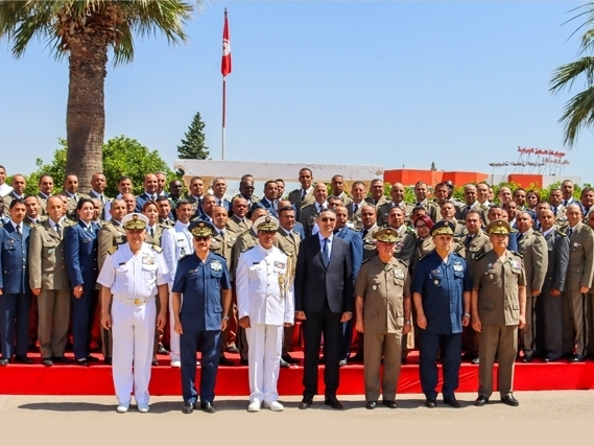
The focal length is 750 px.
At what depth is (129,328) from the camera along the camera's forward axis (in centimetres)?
773

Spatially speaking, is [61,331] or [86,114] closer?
[61,331]

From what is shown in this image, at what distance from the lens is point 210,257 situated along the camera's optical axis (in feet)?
25.8

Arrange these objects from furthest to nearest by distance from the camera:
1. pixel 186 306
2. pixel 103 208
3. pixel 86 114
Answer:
pixel 86 114 → pixel 103 208 → pixel 186 306

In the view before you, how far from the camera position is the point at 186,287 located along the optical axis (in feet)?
25.5

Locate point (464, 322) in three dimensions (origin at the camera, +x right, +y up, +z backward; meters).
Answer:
(1.86, -1.10, -8.33)

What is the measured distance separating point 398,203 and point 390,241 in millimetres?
2667

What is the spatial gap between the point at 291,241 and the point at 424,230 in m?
1.65

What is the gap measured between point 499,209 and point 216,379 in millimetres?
3915

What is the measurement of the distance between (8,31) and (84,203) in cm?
609

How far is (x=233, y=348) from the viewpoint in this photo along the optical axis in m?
9.32

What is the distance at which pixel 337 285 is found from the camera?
26.4 ft

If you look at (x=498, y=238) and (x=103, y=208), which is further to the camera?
(x=103, y=208)

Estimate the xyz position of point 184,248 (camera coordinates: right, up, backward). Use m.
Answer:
(-1.36, -0.30, -9.02)

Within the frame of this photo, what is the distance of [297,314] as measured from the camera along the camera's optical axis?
26.1 feet

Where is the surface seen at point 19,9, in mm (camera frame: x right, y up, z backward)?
(-4795, 3677, -12905)

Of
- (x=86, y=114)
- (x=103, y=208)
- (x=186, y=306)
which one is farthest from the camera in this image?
(x=86, y=114)

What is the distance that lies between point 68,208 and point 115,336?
287 cm

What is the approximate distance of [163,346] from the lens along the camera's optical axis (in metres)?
9.42

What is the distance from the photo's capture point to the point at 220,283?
7.90 metres

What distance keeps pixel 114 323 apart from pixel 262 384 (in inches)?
66.3

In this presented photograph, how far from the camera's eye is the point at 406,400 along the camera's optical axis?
849cm

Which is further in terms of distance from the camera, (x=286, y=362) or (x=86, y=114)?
(x=86, y=114)
